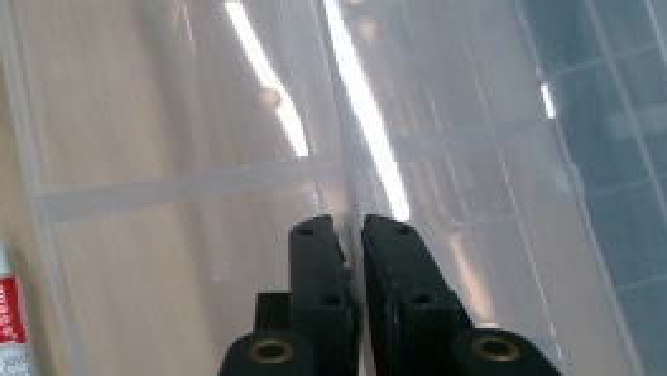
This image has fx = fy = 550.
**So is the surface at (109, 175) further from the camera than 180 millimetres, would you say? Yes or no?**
Yes.

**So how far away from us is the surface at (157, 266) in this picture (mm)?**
272

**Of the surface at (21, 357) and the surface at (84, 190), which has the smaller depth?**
surface at (21, 357)

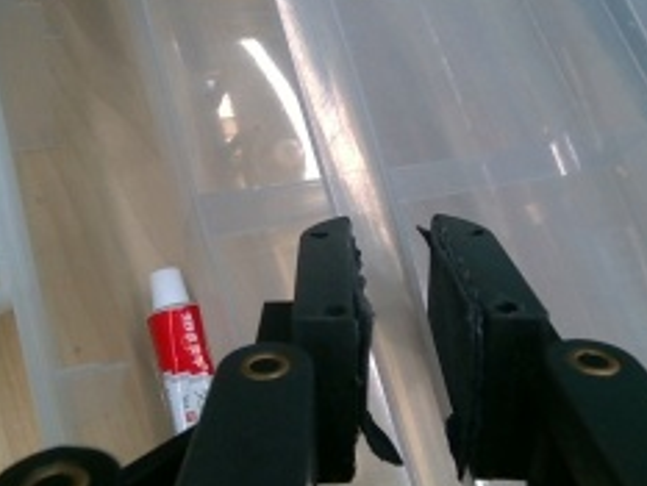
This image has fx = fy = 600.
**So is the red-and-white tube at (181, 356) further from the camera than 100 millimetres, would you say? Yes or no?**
Yes.

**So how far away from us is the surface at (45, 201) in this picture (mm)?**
264

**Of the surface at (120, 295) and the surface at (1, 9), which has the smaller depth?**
surface at (1, 9)

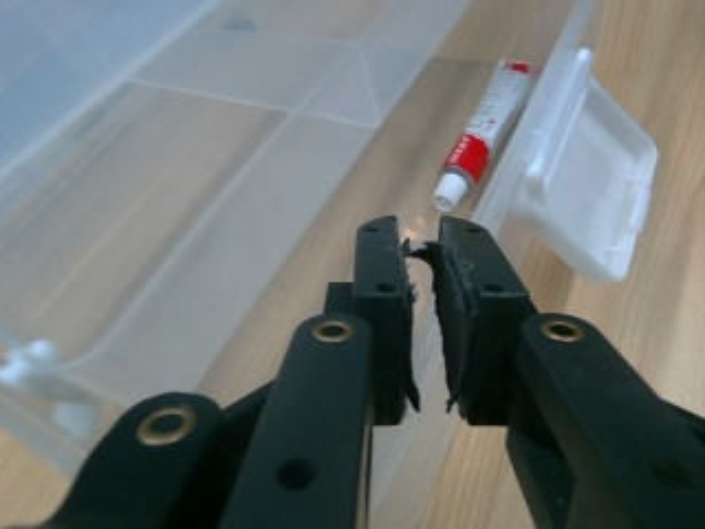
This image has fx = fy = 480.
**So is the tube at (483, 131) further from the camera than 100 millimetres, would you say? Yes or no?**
Yes.

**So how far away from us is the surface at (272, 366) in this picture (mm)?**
239

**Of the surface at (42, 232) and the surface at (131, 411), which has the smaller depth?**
surface at (131, 411)

